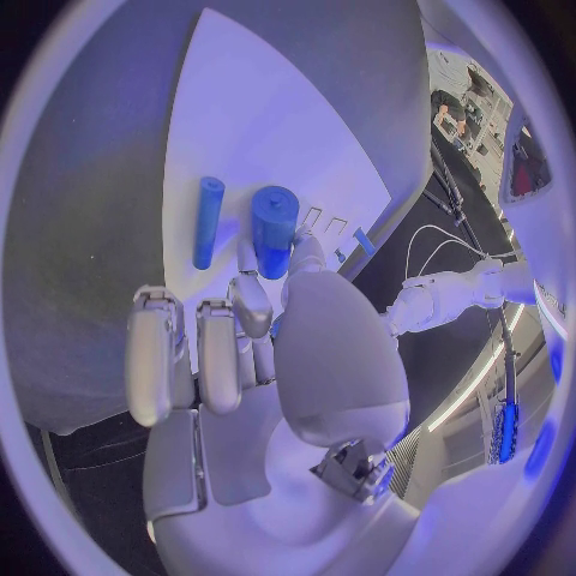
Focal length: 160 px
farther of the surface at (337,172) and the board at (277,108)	The surface at (337,172).
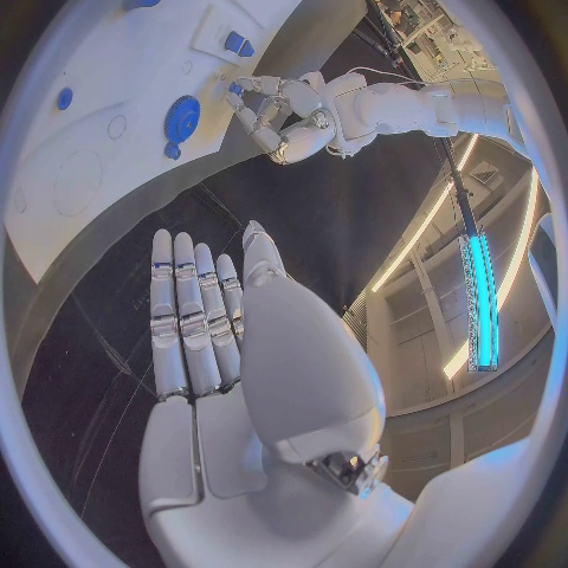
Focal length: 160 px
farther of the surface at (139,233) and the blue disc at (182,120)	The surface at (139,233).
